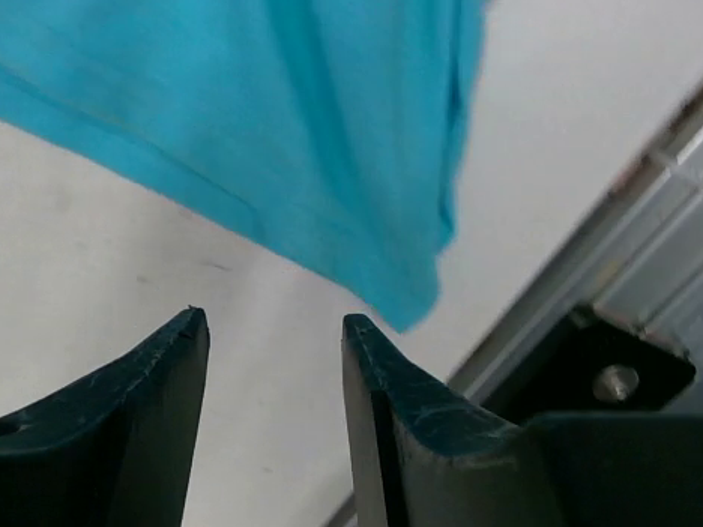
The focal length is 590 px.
From the viewpoint of this photo, the spot at pixel (389, 150) is 207 mm away.
From the viewpoint of this photo, the spot at pixel (395, 167) is 210 mm away.
From the viewpoint of this photo, the spot at pixel (502, 413) is 281 mm away.
From the viewpoint of this photo, the spot at pixel (155, 42) is 178 mm away.
From the viewpoint of this photo, the spot at pixel (176, 30) is 177 mm away.
From the viewpoint of this photo, the spot at pixel (422, 497) is 55 mm away.
In camera coordinates, the spot at pixel (17, 111) has a depth of 185 mm.
